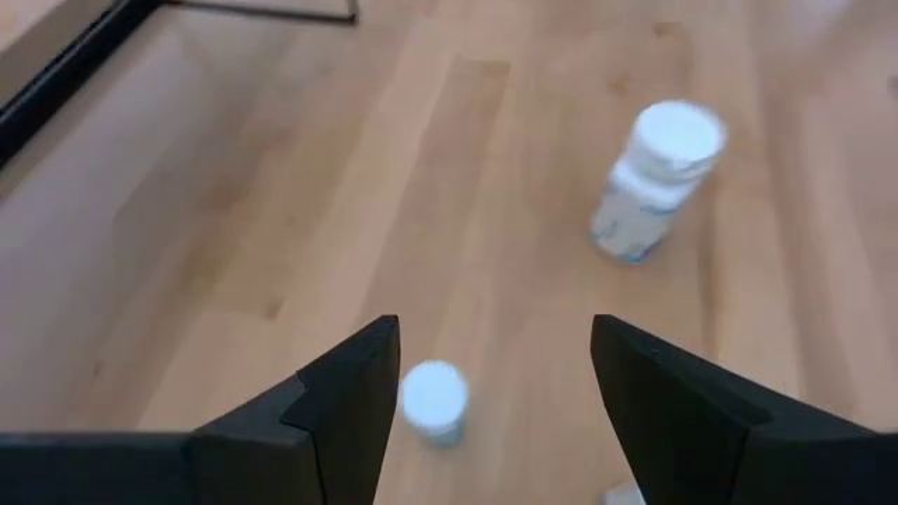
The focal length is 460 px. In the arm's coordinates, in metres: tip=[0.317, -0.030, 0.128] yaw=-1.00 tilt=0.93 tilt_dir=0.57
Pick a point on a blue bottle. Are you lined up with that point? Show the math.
Blue bottle: at (434, 400)
Spot straight below the gripper: (474, 445)
Gap right in the picture ~ -0.017 m
Gap up in the picture ~ 0.005 m
Picture right, in the arm's axes = (cos(yaw), sin(yaw)) = (cos(-1.00), sin(-1.00)) = (0.540, -0.841)
Picture up, in the arm's axes = (-sin(yaw), cos(yaw)) = (0.841, 0.540)
Move = gap right * picture right + gap up * picture up = -0.017 * (0.540, -0.841) + 0.005 * (0.841, 0.540) = (-0.005, 0.017) m
New position = tip + move = (0.317, -0.030) + (-0.005, 0.017) = (0.312, -0.013) m
Distance to move = sqrt((-0.005)**2 + 0.017**2) = 0.018 m
Lined up (within 0.02 m)? 0.018 < 0.02, so yes
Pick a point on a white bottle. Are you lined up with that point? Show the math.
White bottle: at (655, 178)
Spot straight below the gripper: (474, 445)
Gap right in the picture ~ 0.085 m
Gap up in the picture ~ 0.102 m
Picture right, in the arm's axes = (cos(yaw), sin(yaw)) = (cos(-1.00), sin(-1.00)) = (0.540, -0.841)
Picture up, in the arm's axes = (-sin(yaw), cos(yaw)) = (0.841, 0.540)
Move = gap right * picture right + gap up * picture up = 0.085 * (0.540, -0.841) + 0.102 * (0.841, 0.540) = (0.132, -0.016) m
New position = tip + move = (0.317, -0.030) + (0.132, -0.016) = (0.449, -0.046) m
Distance to move = sqrt(0.132**2 + (-0.016)**2) = 0.133 m
Lined up (within 0.02 m)? 0.133 >= 0.02, so no
